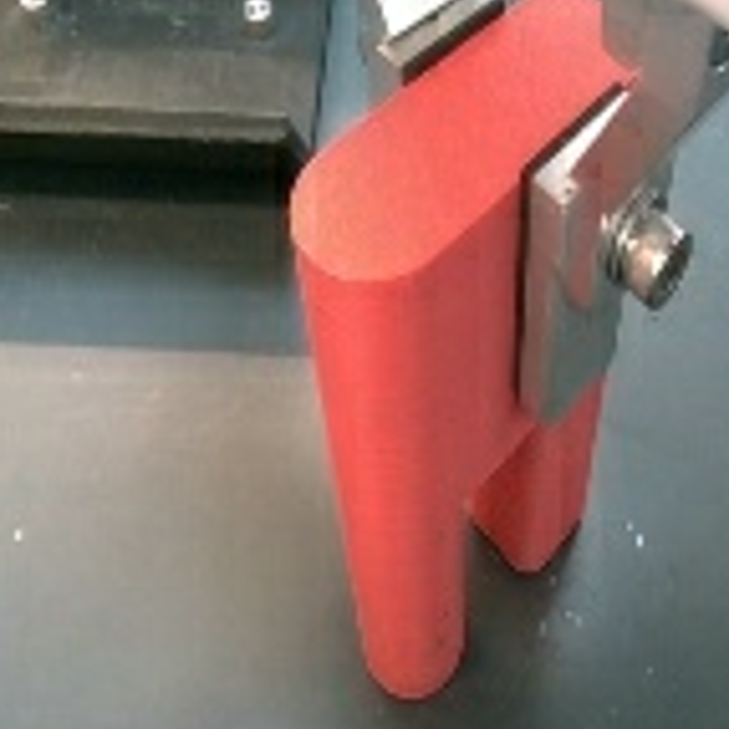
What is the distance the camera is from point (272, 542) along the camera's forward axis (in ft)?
0.67

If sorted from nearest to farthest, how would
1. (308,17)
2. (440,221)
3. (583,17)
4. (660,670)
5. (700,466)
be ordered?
(440,221), (583,17), (660,670), (700,466), (308,17)

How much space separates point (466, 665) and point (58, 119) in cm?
15.1

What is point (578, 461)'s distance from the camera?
7.30 inches

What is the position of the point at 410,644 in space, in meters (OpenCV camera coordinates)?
(0.010, 0.045, 0.169)

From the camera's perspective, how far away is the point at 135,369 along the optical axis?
9.10 inches

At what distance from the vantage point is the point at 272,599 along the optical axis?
0.641ft

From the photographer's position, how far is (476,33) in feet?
0.45

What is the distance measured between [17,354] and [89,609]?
0.220ft

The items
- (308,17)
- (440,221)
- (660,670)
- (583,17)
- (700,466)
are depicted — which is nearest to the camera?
(440,221)

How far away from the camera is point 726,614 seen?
0.606 ft

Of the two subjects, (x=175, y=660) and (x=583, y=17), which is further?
(x=175, y=660)

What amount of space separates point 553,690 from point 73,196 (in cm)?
18.5

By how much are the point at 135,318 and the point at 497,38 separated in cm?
13.9

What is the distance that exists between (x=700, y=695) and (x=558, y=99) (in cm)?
11.4

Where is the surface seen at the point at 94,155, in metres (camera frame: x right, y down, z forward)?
(-0.079, -0.046, 0.253)

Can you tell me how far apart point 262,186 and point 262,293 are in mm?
34

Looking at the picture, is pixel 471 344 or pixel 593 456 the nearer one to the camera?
pixel 471 344

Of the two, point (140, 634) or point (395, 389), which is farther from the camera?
point (140, 634)

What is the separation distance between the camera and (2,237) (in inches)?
10.14

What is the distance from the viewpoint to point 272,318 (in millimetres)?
237

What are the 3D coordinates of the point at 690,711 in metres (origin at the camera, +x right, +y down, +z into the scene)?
(0.076, 0.061, 0.174)

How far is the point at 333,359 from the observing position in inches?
4.82
